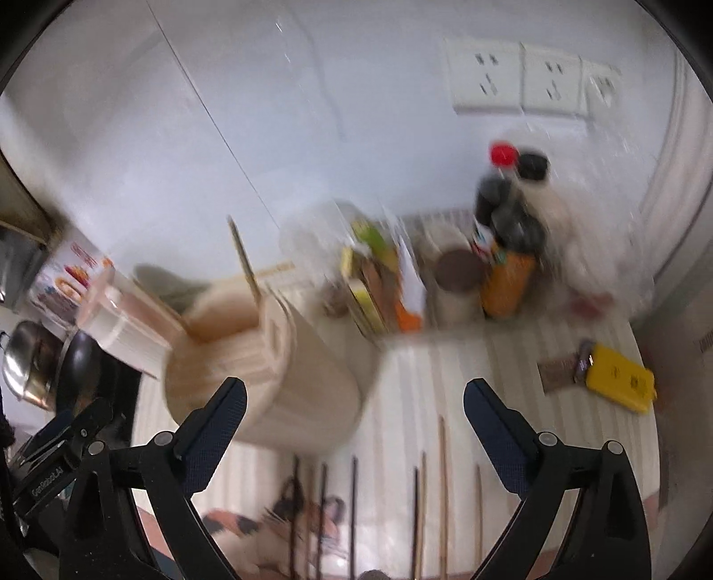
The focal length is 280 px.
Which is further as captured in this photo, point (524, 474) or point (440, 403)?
point (440, 403)

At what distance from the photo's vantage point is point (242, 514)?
0.302 meters

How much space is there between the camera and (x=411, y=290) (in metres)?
0.267

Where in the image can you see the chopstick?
(244, 263)

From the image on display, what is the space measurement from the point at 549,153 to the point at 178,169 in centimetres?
50.1

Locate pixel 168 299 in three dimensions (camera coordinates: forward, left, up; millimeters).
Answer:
(535, 444, 10)

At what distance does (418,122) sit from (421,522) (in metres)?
0.484

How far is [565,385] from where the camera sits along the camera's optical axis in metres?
0.294

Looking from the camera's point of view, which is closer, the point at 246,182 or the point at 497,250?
the point at 497,250

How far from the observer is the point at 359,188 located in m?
0.344

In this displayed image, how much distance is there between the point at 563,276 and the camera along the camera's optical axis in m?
0.279

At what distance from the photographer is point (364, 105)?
244 millimetres

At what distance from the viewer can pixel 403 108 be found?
0.246 meters

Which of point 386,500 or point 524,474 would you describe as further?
point 386,500

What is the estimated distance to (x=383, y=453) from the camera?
32.2 cm

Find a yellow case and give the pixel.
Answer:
[619,379]

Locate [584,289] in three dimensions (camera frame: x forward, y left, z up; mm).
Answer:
(262, -291, 17)

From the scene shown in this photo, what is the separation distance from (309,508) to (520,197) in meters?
0.463

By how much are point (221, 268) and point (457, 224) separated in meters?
0.418
